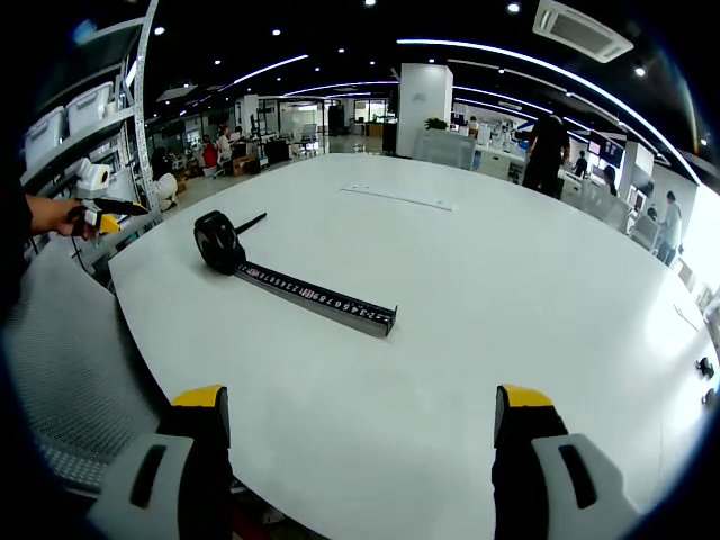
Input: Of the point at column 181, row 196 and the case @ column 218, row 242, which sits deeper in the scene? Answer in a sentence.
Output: Of the point at column 181, row 196 and the case @ column 218, row 242, the more distant from the viewpoint is the point at column 181, row 196.
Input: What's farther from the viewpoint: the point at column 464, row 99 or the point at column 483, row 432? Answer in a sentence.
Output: From the camera's viewpoint, the farther of the point at column 464, row 99 and the point at column 483, row 432 is the point at column 464, row 99.
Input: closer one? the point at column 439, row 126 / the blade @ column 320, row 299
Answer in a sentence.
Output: Of the point at column 439, row 126 and the blade @ column 320, row 299, the lower depth value goes to the blade @ column 320, row 299.
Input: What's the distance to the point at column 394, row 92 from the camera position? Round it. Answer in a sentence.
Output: Judging by eye, the point at column 394, row 92 is 4.6 m from the camera.
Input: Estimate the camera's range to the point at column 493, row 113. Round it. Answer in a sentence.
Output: The point at column 493, row 113 has a depth from the camera of 4.5 m.
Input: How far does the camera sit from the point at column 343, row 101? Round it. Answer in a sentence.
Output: The depth of the point at column 343, row 101 is 5.0 m.
